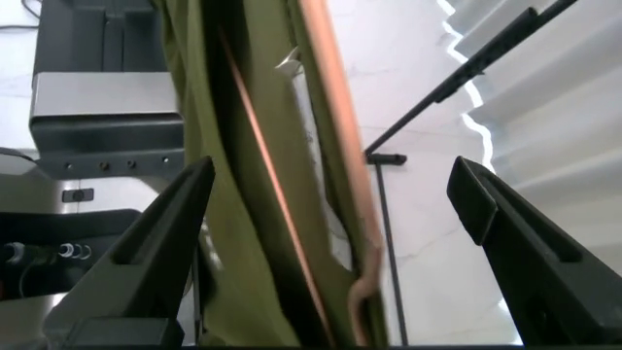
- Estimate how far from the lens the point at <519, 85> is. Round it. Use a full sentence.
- Seen from the camera, the point at <519, 85> lies at a depth of 4 ft.
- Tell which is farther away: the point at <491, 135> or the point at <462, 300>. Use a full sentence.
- Between the point at <491, 135> and the point at <462, 300>, the more distant from the lens is the point at <491, 135>.
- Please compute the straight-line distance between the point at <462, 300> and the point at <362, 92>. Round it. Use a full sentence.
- The distance separating the point at <462, 300> and the point at <362, 92> is roughly 3 ft.
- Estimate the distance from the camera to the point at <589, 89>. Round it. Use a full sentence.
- From the lens, the point at <589, 89> is about 3 ft away.
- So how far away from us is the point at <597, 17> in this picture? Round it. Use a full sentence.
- The photo places the point at <597, 17> at a depth of 3 ft.
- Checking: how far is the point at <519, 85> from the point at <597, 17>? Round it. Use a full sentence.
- Measured point to point, the point at <519, 85> and the point at <597, 17> are 1 ft apart.
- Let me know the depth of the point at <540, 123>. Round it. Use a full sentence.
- The camera sees the point at <540, 123> at a depth of 4 ft.
